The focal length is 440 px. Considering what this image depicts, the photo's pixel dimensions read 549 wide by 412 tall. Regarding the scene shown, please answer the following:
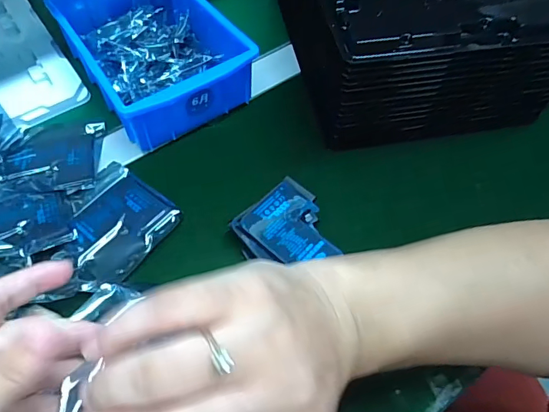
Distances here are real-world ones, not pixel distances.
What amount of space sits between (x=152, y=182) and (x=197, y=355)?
0.853 feet

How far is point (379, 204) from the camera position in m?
0.37

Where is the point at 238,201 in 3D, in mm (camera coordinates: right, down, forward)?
(-31, -4, 372)

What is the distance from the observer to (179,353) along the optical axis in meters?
0.14

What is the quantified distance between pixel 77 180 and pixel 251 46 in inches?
7.56

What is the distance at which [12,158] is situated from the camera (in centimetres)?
38.1

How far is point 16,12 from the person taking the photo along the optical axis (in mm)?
476

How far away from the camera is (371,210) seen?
369 mm

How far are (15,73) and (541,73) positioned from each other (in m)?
0.50

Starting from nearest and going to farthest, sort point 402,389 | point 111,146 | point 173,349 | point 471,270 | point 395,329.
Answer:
point 173,349, point 395,329, point 471,270, point 402,389, point 111,146

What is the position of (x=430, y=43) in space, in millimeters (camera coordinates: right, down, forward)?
(112, -118, 313)

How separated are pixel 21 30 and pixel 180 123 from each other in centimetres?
24.4

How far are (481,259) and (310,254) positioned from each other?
117mm

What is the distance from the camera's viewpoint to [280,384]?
0.15 meters

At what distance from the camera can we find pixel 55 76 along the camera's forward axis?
0.42 meters

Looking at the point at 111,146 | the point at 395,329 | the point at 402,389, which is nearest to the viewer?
the point at 395,329

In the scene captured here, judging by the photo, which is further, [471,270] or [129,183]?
[129,183]

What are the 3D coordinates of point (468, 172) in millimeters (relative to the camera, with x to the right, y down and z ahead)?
(169, -30, 392)

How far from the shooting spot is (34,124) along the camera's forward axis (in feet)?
1.33

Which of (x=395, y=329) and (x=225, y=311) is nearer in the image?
(x=225, y=311)

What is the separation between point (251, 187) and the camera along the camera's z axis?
38.2 cm

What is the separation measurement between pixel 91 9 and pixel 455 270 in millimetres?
436

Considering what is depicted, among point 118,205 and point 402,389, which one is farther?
point 118,205
